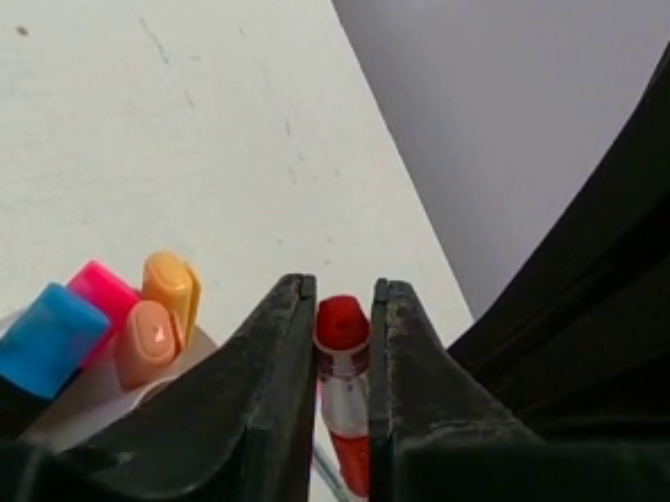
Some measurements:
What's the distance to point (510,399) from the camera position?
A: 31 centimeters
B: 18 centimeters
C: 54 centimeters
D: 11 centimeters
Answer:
B
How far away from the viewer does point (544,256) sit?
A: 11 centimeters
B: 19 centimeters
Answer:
B
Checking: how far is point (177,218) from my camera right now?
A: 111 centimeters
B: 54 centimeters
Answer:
B
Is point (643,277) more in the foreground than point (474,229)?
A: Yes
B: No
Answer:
A
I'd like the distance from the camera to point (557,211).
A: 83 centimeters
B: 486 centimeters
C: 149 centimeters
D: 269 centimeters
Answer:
A
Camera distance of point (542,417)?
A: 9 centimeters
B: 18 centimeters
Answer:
B
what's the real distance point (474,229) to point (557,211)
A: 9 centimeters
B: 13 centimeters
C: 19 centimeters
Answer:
A
